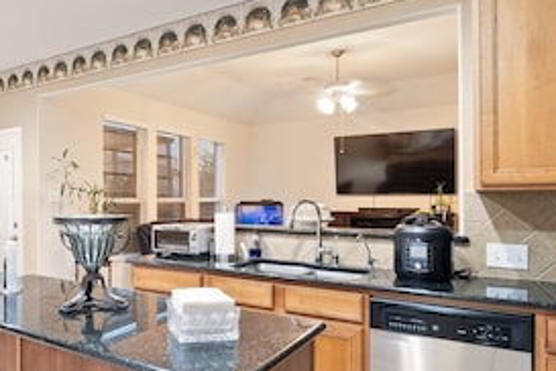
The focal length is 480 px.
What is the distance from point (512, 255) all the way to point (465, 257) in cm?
21

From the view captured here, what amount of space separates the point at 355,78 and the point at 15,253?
5.30 m

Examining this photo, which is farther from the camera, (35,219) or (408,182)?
(408,182)

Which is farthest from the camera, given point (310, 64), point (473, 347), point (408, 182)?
point (408, 182)

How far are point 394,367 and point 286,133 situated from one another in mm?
5829

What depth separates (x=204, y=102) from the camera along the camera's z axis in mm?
6576

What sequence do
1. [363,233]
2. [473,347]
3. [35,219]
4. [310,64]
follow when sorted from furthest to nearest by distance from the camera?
[310,64] → [35,219] → [363,233] → [473,347]

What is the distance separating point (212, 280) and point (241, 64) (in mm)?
3287

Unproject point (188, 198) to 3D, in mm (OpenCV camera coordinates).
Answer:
(-1328, 187, 6615)

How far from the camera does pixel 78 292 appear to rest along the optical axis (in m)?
1.88

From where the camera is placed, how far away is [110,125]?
17.6 ft

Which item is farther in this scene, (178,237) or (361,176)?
(361,176)

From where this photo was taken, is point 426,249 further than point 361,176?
No

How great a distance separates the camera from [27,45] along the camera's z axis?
3.89 m

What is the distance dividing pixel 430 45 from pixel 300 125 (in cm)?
274

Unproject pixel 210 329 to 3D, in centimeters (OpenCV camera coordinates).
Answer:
(-21, 42, 139)

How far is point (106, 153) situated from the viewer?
17.4 ft

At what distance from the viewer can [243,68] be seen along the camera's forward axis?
575 centimetres

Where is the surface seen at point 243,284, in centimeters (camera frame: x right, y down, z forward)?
(-24, 58, 283)

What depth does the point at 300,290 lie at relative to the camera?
2.67 meters

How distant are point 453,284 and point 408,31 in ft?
9.94

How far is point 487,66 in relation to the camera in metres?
2.60

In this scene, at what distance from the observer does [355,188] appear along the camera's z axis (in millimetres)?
7198
